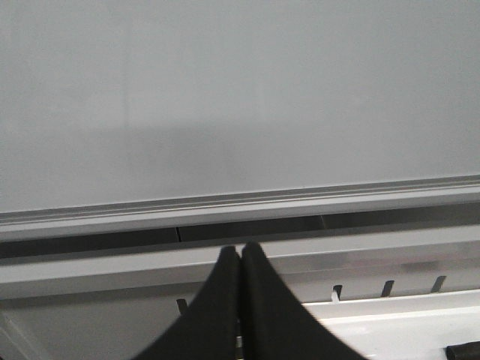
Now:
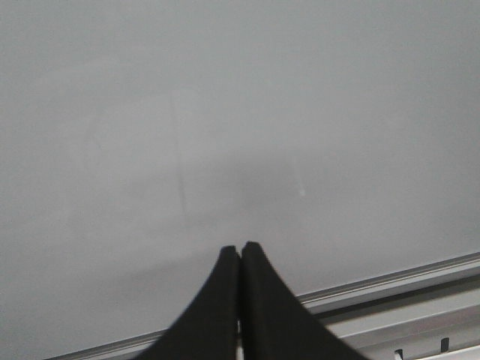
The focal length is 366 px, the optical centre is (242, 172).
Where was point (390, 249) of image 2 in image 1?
[364, 159]
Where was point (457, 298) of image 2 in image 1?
[418, 234]
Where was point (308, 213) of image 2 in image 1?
[282, 86]
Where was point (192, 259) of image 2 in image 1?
[121, 116]
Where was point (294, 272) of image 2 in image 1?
[247, 166]
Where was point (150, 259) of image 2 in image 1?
[63, 103]
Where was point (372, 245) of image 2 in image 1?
[345, 149]
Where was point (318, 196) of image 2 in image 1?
[299, 65]
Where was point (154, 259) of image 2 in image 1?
[68, 103]
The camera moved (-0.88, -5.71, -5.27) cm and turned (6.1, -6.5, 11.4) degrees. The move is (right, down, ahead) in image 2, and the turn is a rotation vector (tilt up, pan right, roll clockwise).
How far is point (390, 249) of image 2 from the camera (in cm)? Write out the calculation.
In image 1: (364, 159)
Lens distortion: small
Without the rotation = (364, 159) rotated by (-6.1, 6.5, -11.4) degrees = (410, 169)
Parallax in y = 169 − 249 = -80 px
Pixels from centre = 169 − 172 = -3 px
Depth = (focal length × move down − pixels from centre × move ahead) / parallax = (366 × (-5.71) − (-3) × (-5.27)) / (-80) = (-2089.86 − 15.81) / (-80) = -2105.67 / (-80) = 26.3 cm
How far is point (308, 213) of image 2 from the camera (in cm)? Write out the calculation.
In image 1: (282, 86)
Lens distortion: small
Without the rotation = (282, 86) rotated by (-6.1, 6.5, -11.4) degrees = (309, 115)
Parallax in y = 115 − 213 = -98 px
Pixels from centre = 115 − 172 = -57 px
Depth = (focal length × move down − pixels from centre × move ahead) / parallax = (366 × (-5.71) − (-57) × (-5.27)) / (-98) = (-2089.86 − 300.39) / (-98) = -2390.25 / (-98) = 24.4 cm
